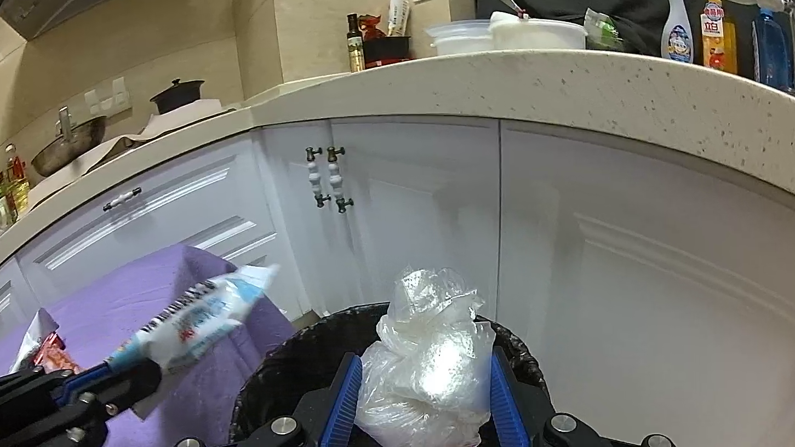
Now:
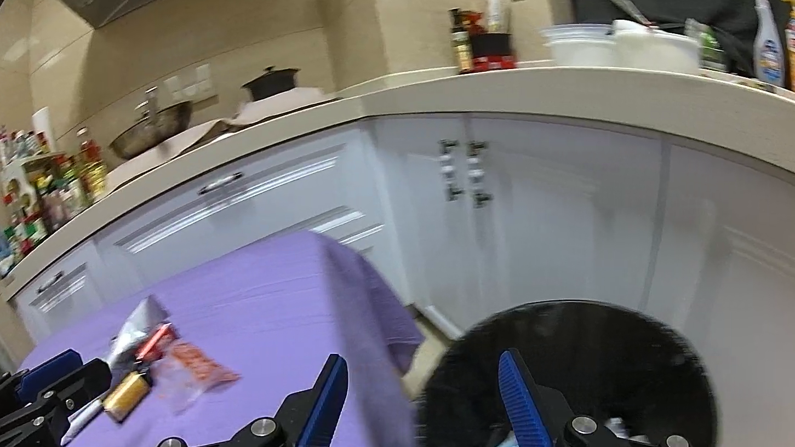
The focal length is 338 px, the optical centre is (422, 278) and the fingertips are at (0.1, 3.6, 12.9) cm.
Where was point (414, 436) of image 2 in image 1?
[229, 436]
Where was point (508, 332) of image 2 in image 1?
[335, 335]
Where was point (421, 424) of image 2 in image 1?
[234, 424]
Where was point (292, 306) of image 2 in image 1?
[146, 314]
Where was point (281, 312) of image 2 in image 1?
[136, 321]
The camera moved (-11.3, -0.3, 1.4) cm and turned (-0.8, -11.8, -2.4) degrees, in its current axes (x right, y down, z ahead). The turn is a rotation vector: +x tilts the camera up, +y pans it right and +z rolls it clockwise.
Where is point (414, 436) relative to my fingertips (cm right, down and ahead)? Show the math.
Match in image 1: (229, 436)
Lens distortion: too large to triangulate
Depth by eye ≈ 25.0 cm
Right of the camera ≈ -0.7 cm
Down from the camera ≈ 12.7 cm
Offset = (right, down, depth) − fingertips = (-0.7, 12.7, 25.0) − (0.1, 3.6, 12.9) = (-0.8, 9.1, 12.1) cm
Would closing now pinch that exact spot? no
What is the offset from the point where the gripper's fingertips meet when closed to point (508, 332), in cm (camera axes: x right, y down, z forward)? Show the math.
Match in image 1: (335, 335)
Lens distortion: small
Without the rotation = (335, 335) rotated by (0.8, 11.8, 2.4) degrees = (404, 326)
Disparity in x = 404 − 508 = -104 px
Pixels from centre = 404 − 422 = -18 px
Depth = (focal length × move right − pixels from centre × move ahead) ÷ disparity = (338 × (-11.3) − (-18) × 1.4) ÷ (-104) = (-3819.4 − (-25.2)) ÷ (-104) = -3794.2 ÷ (-104) = 36.5 cm
Right of the camera ≈ 9.5 cm
Down from the camera ≈ 6.0 cm
Offset = (right, down, depth) − fingertips = (9.5, 6.0, 36.5) − (0.1, 3.6, 12.9) = (9.4, 2.4, 23.6) cm
Would closing now pinch that exact spot? no
